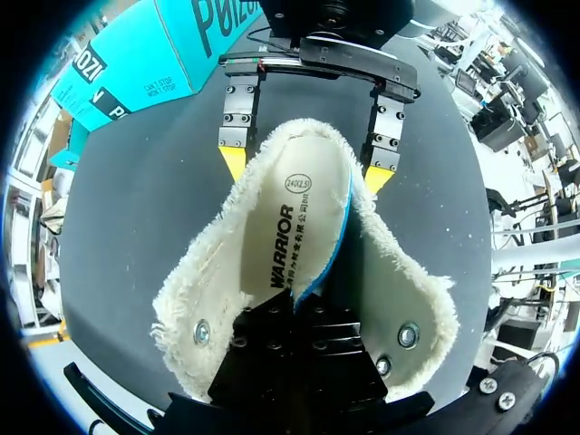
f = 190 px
Prompt: How much distance separates the camera from the surface at (443, 169)?
A) 26 inches
B) 6 inches
C) 13 inches
Response: B)

Prompt: How much distance separates the camera from the surface at (439, 135)?
A) 7 inches
B) 3 inches
Response: A)

Prompt: How much distance separates the camera from the surface at (388, 165)?
A) 8 inches
B) 5 inches
C) 14 inches
Response: B)

Prompt: How much distance separates the camera from the surface at (403, 81)? Roughly is fine.
Response: 3 inches

